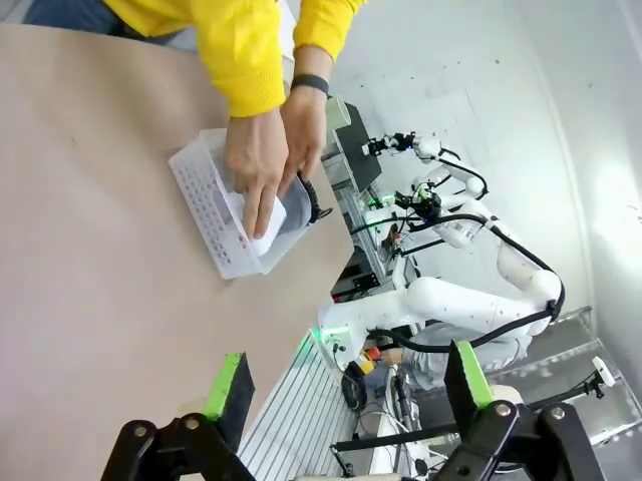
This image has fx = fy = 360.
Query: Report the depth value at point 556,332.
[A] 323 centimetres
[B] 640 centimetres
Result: A
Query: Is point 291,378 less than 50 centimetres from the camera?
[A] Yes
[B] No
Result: B
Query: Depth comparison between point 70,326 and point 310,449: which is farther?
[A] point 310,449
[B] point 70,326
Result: A
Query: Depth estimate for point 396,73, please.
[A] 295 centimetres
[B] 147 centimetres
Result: A
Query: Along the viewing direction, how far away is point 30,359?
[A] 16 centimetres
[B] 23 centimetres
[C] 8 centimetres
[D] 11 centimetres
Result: B
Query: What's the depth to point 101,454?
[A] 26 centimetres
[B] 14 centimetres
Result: A
